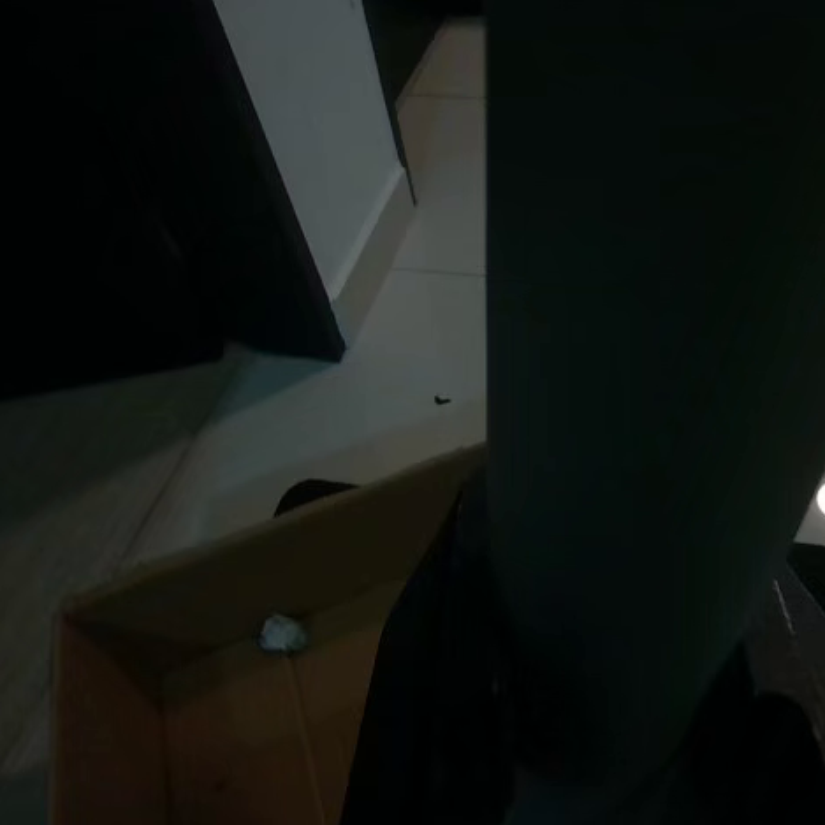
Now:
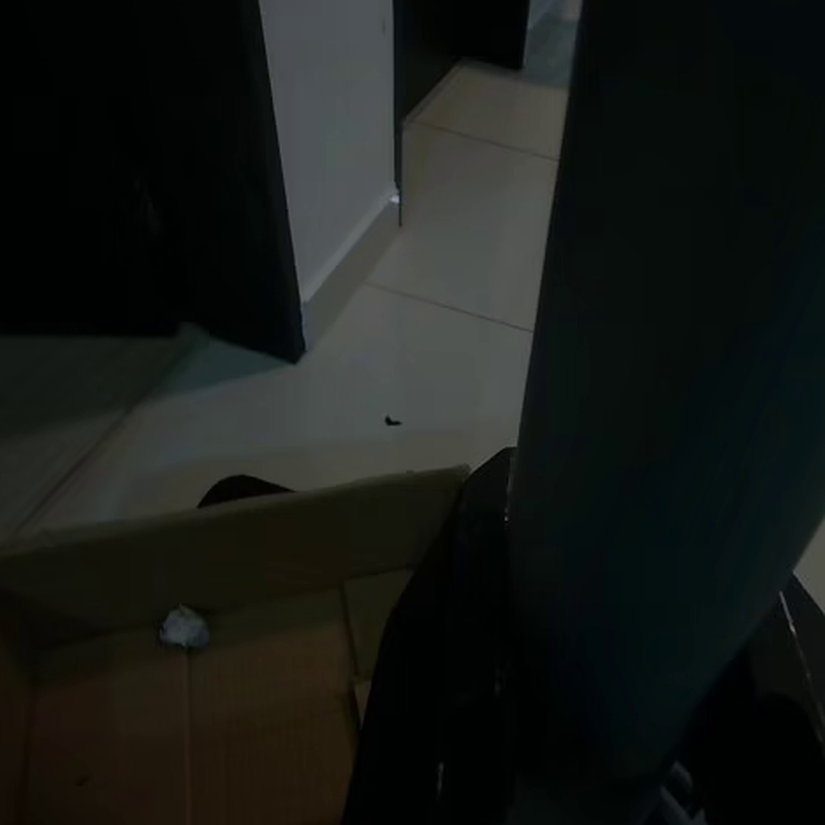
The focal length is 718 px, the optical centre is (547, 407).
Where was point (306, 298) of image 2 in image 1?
[335, 295]
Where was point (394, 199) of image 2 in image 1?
[403, 179]
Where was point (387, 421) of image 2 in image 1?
[437, 400]
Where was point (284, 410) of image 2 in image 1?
[336, 409]
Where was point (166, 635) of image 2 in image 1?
[266, 644]
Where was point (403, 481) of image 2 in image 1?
[455, 457]
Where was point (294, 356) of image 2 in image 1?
[337, 355]
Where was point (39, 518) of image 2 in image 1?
[134, 553]
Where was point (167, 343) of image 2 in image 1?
[217, 367]
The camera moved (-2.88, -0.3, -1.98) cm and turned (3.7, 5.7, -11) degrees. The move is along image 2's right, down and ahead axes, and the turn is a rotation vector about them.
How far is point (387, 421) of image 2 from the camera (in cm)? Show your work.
Same point in image 1: (437, 400)
Lens distortion: small
With the camera's turn undone = (437, 400) rotated by (-3.7, -5.7, 11) degrees = (362, 418)
Disparity in x = 362 - 387 = -25 px
Pixels from centre = 362 - 547 = -185 px
Depth = (focal length × move right - pixels from centre × move ahead) / disparity = (718 × (-2.88) - (-185) × (-1.98)) / (-25) = (-2067.84 - 366.3) / (-25) = -2434.14 / (-25) = 97.4 cm
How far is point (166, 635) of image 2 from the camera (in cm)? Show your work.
Same point in image 1: (266, 644)
Lens distortion: small
With the camera's turn undone = (266, 644) rotated by (-3.7, -5.7, 11) degrees = (124, 640)
Disparity in x = 124 - 166 = -42 px
Pixels from centre = 124 - 547 = -423 px
Depth = (focal length × move right - pixels from centre × move ahead) / disparity = (718 × (-2.88) - (-423) × (-1.98)) / (-42) = (-2067.84 - 837.54) / (-42) = -2905.38 / (-42) = 69.2 cm
